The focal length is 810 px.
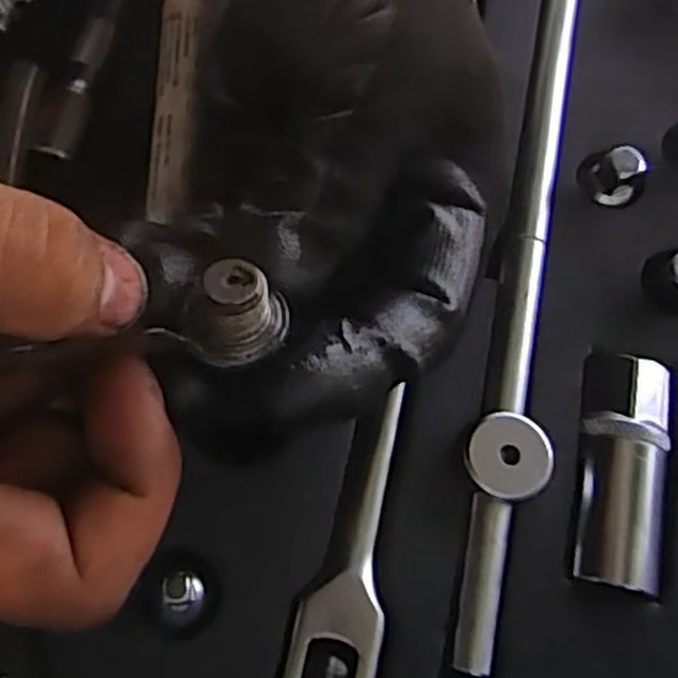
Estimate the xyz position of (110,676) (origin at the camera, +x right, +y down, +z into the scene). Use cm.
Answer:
(-5.8, 8.5, 20.2)

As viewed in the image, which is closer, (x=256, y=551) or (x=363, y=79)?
(x=363, y=79)

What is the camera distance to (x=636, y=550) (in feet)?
0.72

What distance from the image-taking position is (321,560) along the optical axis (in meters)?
0.22

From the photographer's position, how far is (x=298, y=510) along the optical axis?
8.66 inches

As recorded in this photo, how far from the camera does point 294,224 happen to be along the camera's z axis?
0.556ft

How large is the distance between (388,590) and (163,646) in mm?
60

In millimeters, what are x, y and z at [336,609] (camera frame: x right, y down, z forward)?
(-1, 70, 211)

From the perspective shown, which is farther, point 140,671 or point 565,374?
point 565,374

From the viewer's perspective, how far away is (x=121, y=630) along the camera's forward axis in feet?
0.67

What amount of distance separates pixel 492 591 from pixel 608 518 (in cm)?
3.8

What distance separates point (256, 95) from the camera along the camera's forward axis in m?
0.22

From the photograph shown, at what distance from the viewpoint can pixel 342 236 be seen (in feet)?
0.58

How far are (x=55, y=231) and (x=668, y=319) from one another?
0.598 feet

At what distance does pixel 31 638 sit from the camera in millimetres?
205

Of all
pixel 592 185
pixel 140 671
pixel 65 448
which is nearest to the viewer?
pixel 65 448

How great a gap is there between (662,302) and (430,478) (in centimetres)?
8.8

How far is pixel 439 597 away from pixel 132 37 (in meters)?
0.21

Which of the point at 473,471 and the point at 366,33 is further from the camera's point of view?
the point at 473,471

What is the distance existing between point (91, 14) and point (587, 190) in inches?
7.04

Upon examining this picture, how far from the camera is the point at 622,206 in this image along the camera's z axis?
10.27 inches

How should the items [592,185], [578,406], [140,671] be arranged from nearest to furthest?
[140,671] < [578,406] < [592,185]

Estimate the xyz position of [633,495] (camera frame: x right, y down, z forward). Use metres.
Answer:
(0.078, 0.042, 0.226)
